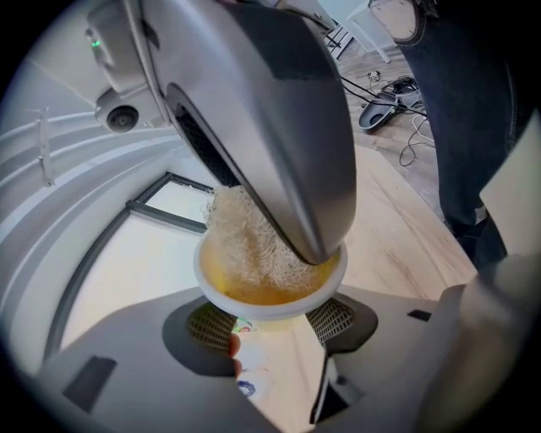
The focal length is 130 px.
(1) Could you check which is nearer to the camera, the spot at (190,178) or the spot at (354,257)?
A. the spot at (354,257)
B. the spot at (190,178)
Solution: A.
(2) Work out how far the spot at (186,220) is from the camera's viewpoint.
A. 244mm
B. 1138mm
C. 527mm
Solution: B.
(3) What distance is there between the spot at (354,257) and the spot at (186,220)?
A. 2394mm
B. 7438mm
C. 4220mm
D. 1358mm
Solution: D.
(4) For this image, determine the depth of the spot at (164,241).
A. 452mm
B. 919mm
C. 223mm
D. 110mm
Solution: B.
